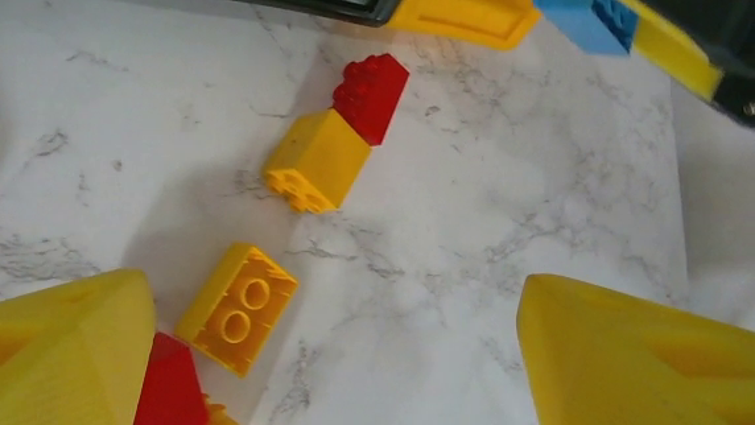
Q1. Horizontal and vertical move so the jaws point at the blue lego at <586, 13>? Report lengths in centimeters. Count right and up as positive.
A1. (+9.7, +1.6)

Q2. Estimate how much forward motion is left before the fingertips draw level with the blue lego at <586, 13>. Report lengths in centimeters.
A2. 13.3

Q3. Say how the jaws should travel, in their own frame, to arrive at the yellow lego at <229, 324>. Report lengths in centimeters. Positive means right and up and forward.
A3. (-4.6, -10.7, +8.5)

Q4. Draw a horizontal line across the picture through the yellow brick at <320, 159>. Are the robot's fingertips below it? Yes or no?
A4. yes

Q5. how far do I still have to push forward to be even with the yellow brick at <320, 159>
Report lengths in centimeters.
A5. 13.8

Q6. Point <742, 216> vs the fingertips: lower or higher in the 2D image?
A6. higher

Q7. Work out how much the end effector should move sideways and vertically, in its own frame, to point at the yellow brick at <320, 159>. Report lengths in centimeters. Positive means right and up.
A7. (-0.9, -5.6)

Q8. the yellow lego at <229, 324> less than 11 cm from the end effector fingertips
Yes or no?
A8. no

